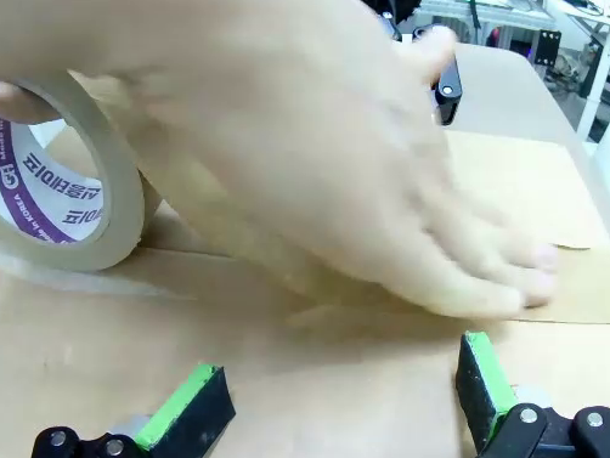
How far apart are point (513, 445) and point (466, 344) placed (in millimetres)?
50

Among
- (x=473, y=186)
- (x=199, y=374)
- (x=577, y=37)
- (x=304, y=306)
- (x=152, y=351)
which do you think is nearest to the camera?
(x=199, y=374)

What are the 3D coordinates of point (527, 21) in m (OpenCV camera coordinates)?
(0.794, -0.732, 1.306)

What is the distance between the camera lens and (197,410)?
0.367 feet

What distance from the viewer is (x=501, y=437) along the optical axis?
82mm

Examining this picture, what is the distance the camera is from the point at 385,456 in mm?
124

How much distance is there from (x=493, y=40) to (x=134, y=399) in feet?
6.880

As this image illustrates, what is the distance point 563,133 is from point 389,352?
1.460ft

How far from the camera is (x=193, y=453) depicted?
0.110 m

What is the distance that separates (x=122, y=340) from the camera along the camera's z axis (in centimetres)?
15.4

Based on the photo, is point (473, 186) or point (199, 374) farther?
point (473, 186)

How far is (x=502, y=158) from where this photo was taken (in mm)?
248

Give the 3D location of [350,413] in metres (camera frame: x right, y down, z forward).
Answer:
(0.015, 0.060, 0.135)

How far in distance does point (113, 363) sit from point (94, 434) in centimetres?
2.9

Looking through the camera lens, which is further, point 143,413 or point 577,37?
point 577,37

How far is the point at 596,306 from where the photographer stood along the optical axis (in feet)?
0.557

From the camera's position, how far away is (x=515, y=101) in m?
0.506

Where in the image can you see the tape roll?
(33,179)
